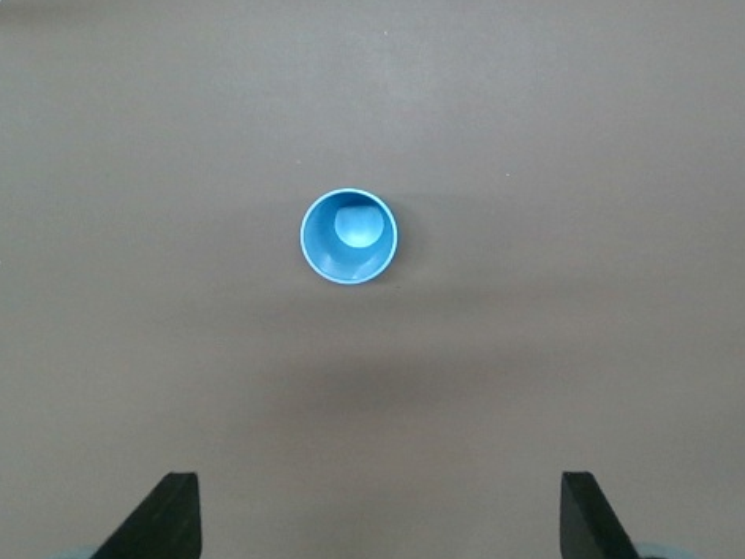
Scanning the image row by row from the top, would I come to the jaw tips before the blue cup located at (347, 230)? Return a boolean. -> False
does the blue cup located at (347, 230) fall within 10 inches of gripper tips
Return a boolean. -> False
